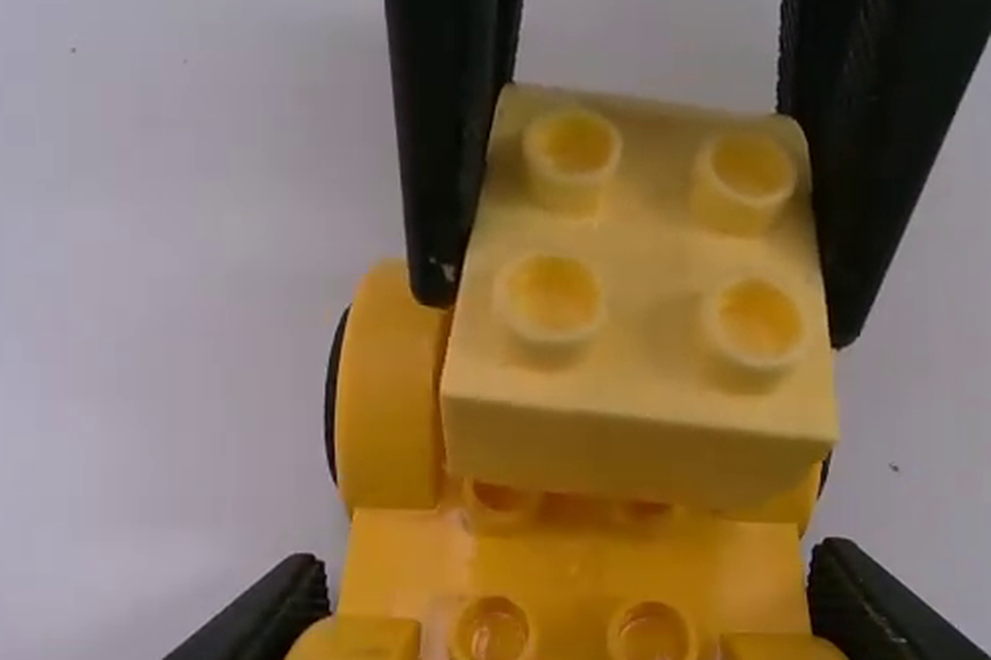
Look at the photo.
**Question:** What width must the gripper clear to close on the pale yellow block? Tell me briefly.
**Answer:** That'd be about 32 millimeters.

